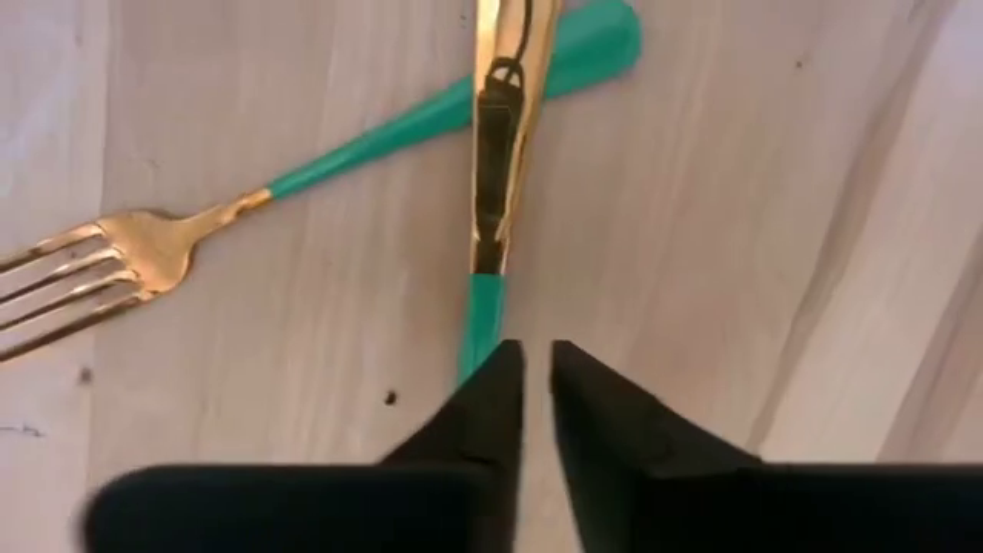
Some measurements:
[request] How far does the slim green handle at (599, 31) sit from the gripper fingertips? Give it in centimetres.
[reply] Estimated at 8.0 cm.
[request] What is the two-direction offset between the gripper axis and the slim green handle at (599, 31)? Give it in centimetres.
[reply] The gripper should go 1.4 cm right and 7.1 cm up.
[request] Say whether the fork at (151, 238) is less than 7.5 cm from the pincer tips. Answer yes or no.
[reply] no
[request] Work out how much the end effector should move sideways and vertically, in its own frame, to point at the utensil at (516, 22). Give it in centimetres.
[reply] In the end effector's frame, pointing the fingers straight at the utensil at (516, 22) calls for a shift of 0.5 cm left and 7.3 cm up.
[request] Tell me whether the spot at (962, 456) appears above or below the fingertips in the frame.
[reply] The spot at (962, 456) appears below the fingertips in the frame.
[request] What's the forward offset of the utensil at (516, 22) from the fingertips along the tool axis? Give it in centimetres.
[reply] Roughly 3.0 cm ahead of the tips.
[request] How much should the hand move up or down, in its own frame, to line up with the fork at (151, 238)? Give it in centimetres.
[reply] The gripper's vertical error to the fork at (151, 238), expressed in its own frame, is 2.4 cm up.
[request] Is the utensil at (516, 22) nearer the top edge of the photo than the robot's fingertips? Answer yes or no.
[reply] Yes.
